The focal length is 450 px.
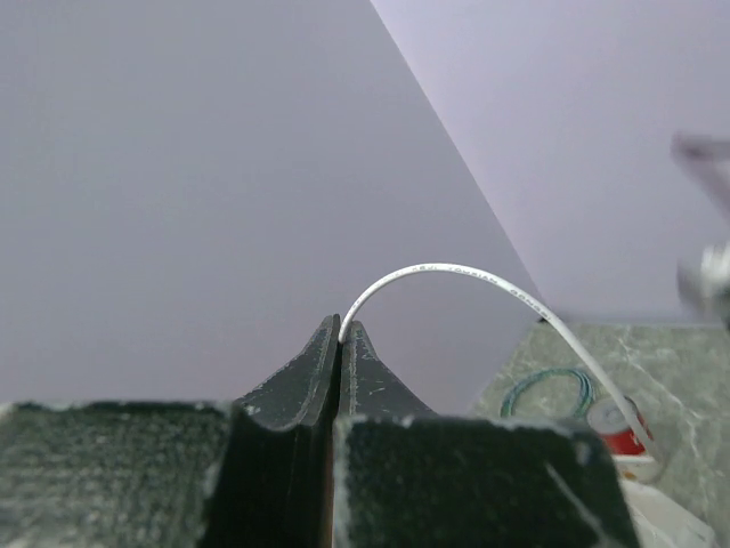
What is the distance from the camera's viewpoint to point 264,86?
0.701 metres

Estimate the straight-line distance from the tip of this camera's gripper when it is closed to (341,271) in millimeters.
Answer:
620

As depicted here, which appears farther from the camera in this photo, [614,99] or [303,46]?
[303,46]

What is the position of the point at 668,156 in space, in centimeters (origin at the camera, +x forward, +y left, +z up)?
(64.8, -44.9, 17.6)

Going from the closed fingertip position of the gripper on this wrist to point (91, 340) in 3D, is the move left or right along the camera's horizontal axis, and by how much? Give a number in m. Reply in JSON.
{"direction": "left", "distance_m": 0.346}

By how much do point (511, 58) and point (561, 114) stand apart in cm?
12.1

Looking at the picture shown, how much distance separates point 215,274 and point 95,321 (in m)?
0.166

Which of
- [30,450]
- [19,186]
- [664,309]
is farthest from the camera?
[664,309]

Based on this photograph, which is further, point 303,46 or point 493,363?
point 493,363

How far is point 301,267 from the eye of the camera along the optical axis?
2.397 ft

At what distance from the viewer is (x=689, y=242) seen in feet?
2.316

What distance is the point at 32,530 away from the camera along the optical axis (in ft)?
0.095

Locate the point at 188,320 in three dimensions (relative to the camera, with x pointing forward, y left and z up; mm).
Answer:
(637, 250, -62)

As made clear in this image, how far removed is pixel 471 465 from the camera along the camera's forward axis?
0.104 feet

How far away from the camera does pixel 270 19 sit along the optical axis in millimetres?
707

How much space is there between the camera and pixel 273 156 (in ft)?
2.325

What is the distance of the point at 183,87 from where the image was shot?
63.6 cm

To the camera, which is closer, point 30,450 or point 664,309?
point 30,450

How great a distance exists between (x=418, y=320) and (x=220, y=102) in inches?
19.85

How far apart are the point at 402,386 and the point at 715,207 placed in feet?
2.512

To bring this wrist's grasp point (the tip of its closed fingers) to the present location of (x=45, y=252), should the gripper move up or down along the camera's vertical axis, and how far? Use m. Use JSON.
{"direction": "up", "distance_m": 0.047}

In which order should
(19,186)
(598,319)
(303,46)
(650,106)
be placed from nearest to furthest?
(19,186), (650,106), (303,46), (598,319)

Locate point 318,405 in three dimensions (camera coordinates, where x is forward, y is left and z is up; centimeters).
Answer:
(7.9, 0.8, -2.3)

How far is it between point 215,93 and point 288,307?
13.49 inches

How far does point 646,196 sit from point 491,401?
1.518ft

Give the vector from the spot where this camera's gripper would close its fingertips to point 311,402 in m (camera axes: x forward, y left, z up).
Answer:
(-0.069, 0.003, -0.005)

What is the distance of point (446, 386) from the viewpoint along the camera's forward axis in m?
0.885
